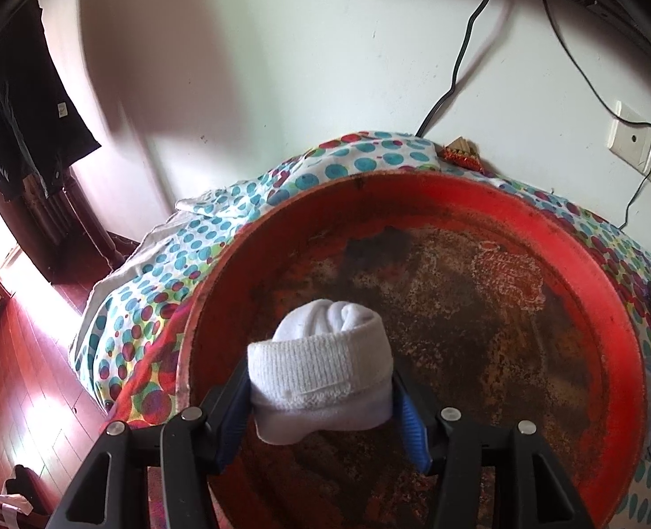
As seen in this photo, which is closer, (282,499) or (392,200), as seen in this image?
(282,499)

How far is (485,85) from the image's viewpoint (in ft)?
0.845

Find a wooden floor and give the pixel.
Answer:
[24, 381]

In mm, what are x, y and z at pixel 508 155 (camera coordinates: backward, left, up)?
(-308, -263, 164)

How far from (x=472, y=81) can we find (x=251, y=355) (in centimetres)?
39.6

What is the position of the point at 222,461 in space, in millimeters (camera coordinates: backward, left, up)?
(-57, 28, -53)

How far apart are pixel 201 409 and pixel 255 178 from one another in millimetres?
515

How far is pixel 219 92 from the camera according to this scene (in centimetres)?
42.2

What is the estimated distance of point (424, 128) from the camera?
1.131 feet

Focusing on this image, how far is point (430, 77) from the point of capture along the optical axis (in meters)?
0.287

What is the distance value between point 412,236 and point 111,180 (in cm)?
116.1

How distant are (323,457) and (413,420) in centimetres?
7.3

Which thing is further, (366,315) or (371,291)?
(371,291)

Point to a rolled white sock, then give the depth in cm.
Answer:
(321,372), 8.3 cm

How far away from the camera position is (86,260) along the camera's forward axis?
118.2cm

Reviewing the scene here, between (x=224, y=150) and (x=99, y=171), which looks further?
(x=99, y=171)

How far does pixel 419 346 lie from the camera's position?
15.8cm

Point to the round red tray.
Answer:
(628, 336)

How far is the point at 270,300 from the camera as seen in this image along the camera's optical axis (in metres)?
0.188

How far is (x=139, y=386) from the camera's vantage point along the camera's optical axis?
140 mm
